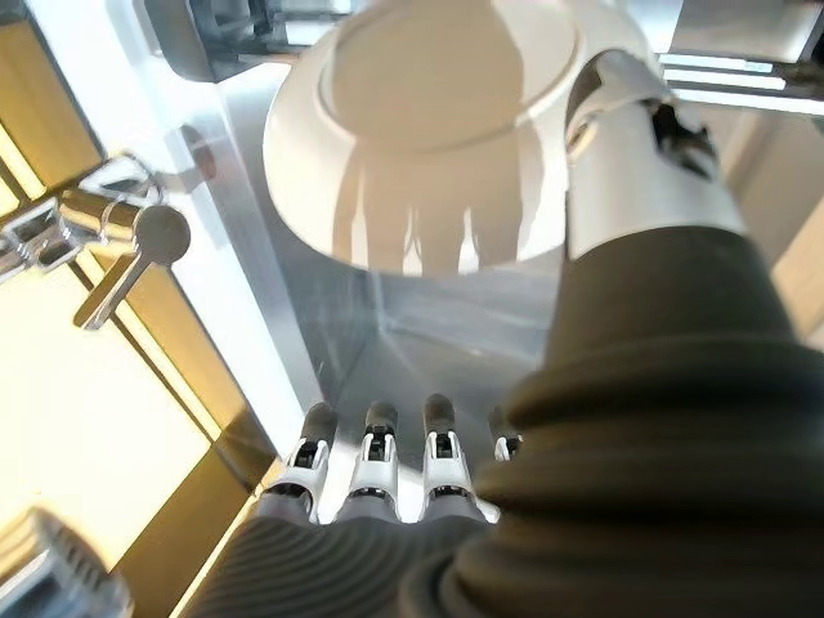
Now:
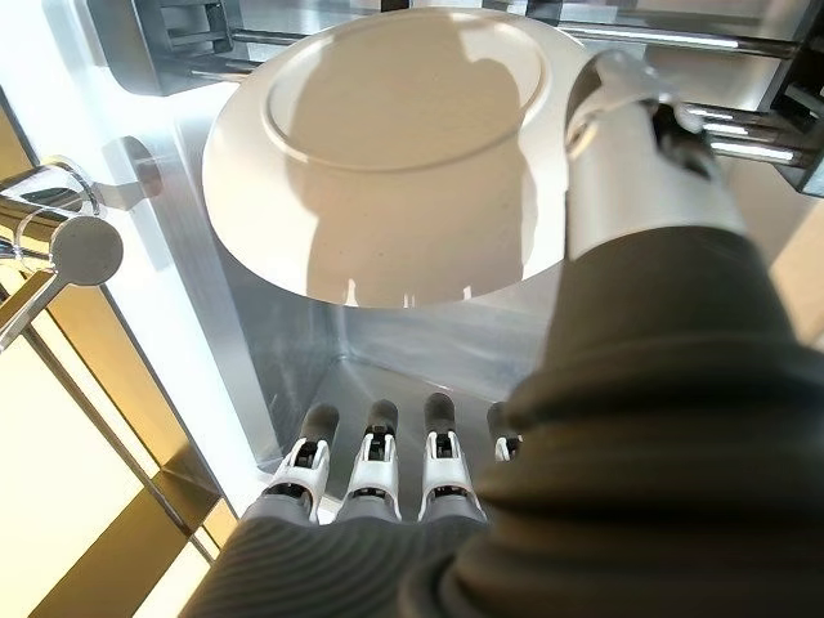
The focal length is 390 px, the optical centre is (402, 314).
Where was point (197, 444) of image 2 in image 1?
[252, 408]
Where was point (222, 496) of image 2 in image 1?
[276, 456]
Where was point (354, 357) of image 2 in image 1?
[391, 327]
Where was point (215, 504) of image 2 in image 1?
[272, 462]
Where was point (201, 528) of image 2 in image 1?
[261, 484]
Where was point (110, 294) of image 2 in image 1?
[172, 272]
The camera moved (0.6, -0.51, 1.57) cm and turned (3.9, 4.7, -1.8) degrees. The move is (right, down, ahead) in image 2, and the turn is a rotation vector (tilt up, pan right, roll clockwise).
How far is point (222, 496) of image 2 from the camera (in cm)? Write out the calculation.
Match in image 1: (276, 456)
Lens distortion: small
Without the rotation = (276, 456) rotated by (-3.9, -4.7, 1.8) degrees = (230, 487)
Disparity in y = 487 - 496 = -9 px, too small to triangulate
Depth by eye: about 53.4 cm
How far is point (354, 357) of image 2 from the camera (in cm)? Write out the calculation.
Match in image 1: (391, 327)
Lens distortion: small
Without the rotation = (391, 327) rotated by (-3.9, -4.7, 1.8) degrees = (358, 353)
Disparity in x = 358 - 354 = 4 px, too small to triangulate
Depth by eye: about 58.5 cm
